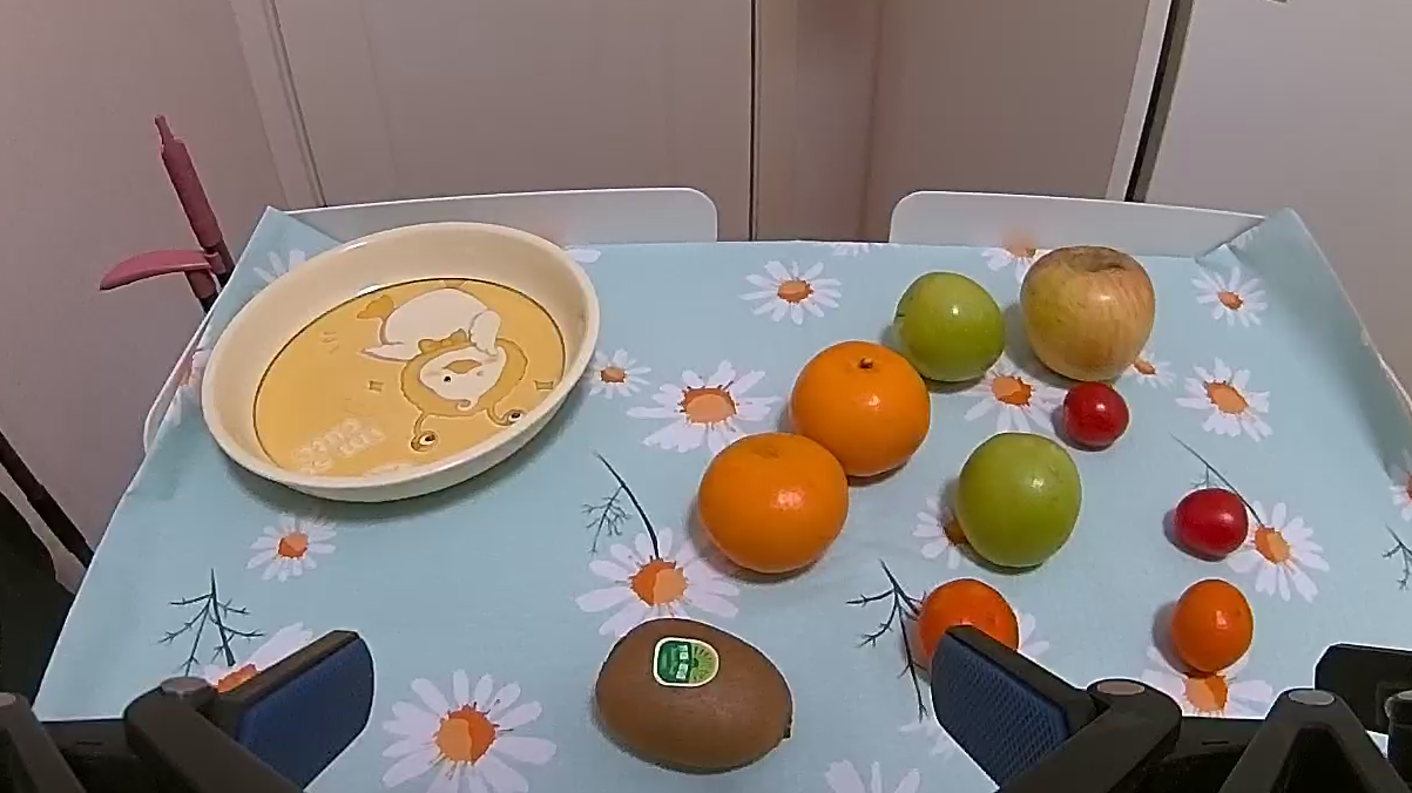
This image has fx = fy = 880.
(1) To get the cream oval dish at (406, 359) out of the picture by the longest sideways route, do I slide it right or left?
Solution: right
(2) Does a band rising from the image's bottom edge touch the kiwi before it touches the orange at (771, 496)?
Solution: yes
